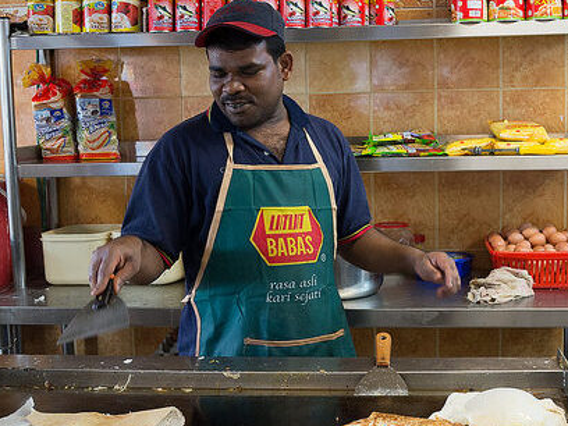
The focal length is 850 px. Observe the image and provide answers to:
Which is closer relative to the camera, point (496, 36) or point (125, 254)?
point (125, 254)

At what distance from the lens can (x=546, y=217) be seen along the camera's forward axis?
3.59 m

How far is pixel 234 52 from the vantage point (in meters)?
2.23

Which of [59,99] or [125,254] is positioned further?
[59,99]

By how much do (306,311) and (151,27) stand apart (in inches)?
58.1

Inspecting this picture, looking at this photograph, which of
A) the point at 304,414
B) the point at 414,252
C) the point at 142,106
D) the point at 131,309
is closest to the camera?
the point at 304,414

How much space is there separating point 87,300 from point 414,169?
135cm

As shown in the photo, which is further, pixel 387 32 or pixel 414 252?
pixel 387 32

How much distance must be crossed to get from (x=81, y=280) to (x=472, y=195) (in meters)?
1.69

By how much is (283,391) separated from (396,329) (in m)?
1.89

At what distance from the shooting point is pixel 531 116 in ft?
11.7

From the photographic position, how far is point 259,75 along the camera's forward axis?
2286mm

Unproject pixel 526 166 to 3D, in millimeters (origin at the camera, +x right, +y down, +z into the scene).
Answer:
(902, -173, 3161)

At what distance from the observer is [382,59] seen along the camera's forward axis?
142 inches

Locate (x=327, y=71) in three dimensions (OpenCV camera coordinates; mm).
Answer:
(187, -602, 3639)

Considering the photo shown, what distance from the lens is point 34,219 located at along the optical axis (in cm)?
388

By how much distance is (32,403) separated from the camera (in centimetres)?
182

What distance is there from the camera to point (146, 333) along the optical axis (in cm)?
382

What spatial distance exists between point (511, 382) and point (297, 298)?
27.9 inches

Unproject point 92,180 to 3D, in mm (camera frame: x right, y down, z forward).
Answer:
(-864, -147, 3822)

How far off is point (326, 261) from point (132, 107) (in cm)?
164

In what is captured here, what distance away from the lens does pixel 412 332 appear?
12.0ft

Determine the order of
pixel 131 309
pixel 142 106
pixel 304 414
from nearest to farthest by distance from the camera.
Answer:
pixel 304 414 < pixel 131 309 < pixel 142 106
